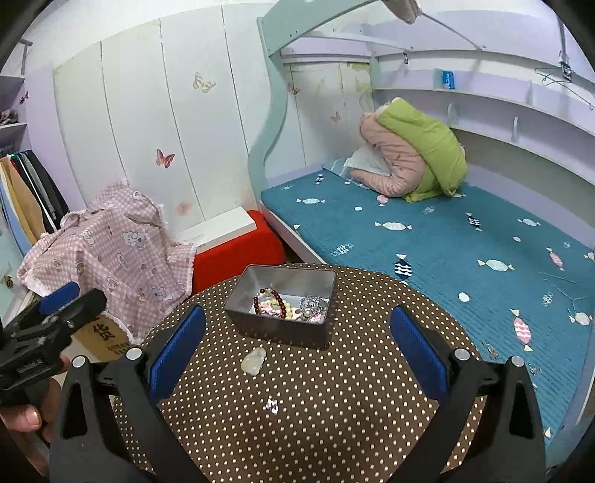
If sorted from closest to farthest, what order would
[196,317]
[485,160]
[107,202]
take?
[196,317] → [107,202] → [485,160]

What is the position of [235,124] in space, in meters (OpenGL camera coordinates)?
(-0.385, 0.736, -1.272)

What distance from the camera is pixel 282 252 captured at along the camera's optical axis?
4.700 ft

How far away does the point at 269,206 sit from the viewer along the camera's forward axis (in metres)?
1.397

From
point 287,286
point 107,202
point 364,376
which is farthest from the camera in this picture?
point 107,202

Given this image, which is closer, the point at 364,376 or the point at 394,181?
the point at 364,376

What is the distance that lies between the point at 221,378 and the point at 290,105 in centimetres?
155.8

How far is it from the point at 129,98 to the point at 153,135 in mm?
312

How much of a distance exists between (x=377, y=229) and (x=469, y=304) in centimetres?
53.3

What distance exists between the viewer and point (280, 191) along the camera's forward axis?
1487 millimetres

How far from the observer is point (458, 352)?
63 mm

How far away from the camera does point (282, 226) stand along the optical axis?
1273 millimetres

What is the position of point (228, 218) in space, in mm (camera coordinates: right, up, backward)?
(-443, 152, -1425)

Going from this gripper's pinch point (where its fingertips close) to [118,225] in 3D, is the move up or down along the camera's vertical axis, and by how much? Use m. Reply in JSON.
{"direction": "up", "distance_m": 0.110}

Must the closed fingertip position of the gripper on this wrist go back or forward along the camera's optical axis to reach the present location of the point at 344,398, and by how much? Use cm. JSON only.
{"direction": "forward", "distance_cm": 9.9}

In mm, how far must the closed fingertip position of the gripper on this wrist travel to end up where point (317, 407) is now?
191

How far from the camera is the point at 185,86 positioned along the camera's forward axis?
1007 millimetres

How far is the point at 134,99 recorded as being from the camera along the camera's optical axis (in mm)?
891

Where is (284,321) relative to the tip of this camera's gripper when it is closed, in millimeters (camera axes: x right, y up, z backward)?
(-17, -61, -141)

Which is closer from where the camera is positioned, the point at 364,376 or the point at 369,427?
the point at 369,427

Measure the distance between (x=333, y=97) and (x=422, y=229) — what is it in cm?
117.8

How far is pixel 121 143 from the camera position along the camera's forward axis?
0.974 meters

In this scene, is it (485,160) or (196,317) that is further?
(485,160)

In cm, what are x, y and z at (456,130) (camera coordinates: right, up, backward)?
(105.4, 74.0, -111.3)

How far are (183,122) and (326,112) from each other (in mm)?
1002

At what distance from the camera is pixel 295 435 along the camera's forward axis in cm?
19.6

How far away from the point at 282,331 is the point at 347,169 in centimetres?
139.7
